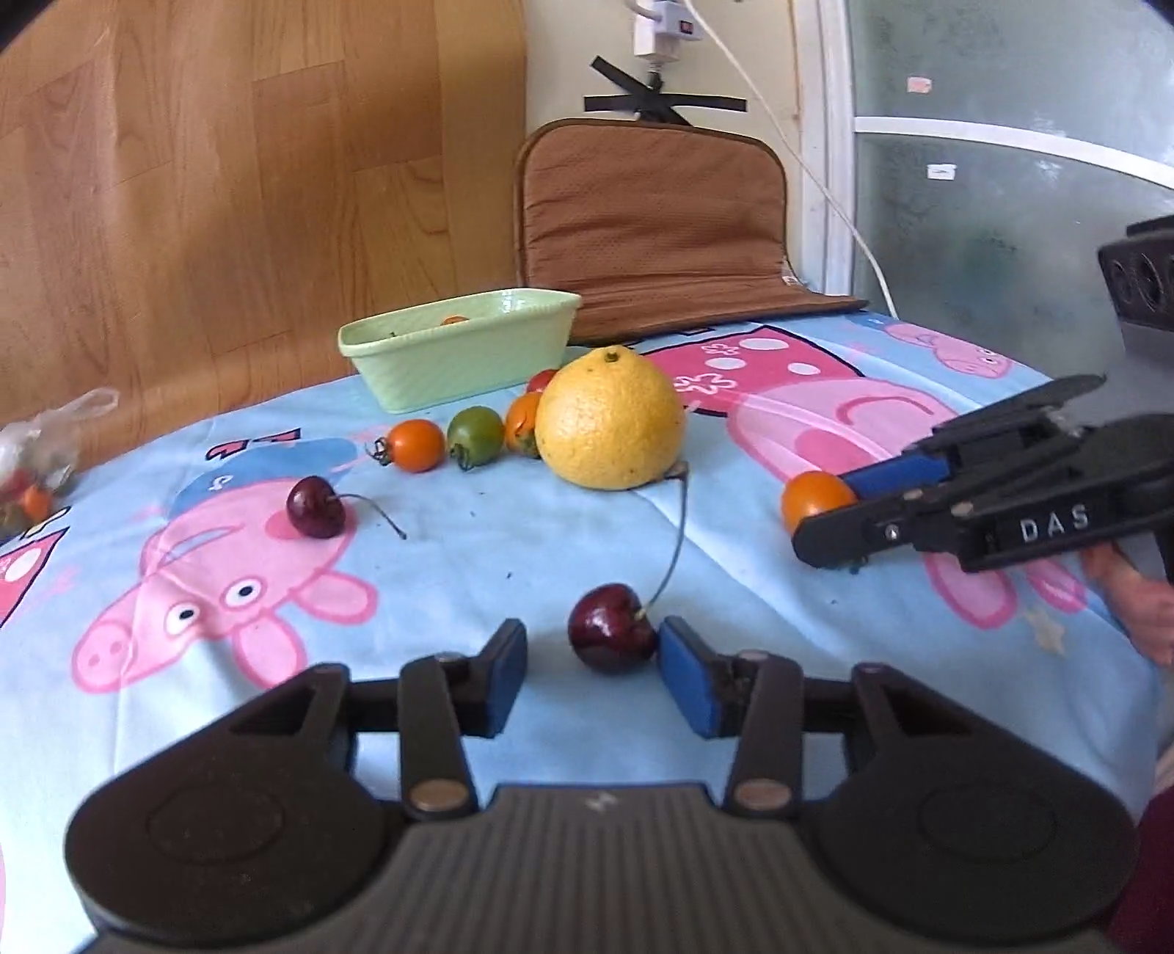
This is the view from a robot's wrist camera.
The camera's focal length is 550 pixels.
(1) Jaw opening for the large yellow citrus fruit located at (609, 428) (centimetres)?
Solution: ~6.4 centimetres
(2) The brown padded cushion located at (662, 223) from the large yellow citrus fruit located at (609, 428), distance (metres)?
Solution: ~0.468 metres
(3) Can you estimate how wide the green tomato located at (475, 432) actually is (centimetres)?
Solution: ~3.0 centimetres
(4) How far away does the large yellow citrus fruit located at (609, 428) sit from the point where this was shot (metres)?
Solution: ~0.218 metres
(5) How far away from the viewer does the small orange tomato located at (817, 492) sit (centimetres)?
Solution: ~19.8 centimetres
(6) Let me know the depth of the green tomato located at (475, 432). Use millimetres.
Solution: ~261 millimetres
